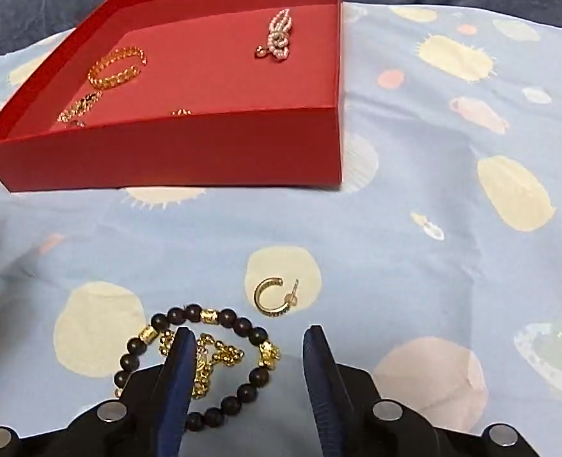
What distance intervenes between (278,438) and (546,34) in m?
0.40

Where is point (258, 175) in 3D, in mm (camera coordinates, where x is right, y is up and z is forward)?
(-11, 27, 198)

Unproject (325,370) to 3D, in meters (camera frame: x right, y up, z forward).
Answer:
(0.012, -0.036, 0.096)

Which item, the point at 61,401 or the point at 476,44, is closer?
the point at 61,401

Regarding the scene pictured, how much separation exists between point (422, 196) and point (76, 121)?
0.26m

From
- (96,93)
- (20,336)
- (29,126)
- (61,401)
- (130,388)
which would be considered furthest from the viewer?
(96,93)

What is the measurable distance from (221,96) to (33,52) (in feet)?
1.10

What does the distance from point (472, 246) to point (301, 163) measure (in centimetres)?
9.0

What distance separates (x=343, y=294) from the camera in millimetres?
166

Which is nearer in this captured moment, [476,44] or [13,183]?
[13,183]

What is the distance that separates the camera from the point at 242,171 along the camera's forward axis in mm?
196

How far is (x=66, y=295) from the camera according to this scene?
18.2cm

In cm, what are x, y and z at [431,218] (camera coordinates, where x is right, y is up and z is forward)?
(7.4, 0.5, 18.3)

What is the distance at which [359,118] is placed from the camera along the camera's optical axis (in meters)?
0.23

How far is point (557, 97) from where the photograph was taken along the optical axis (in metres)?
0.23

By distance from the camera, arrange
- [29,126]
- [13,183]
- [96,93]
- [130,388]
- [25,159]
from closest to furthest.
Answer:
[130,388] < [25,159] < [13,183] < [29,126] < [96,93]

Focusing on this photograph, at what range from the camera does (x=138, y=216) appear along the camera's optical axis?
0.678 feet

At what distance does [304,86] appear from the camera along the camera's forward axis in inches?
10.05

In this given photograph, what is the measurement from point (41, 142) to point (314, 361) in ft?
0.64

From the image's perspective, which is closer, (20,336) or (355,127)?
(20,336)

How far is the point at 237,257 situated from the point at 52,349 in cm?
10.4

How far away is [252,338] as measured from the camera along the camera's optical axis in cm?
15.8

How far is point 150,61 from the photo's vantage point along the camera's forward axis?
319 millimetres
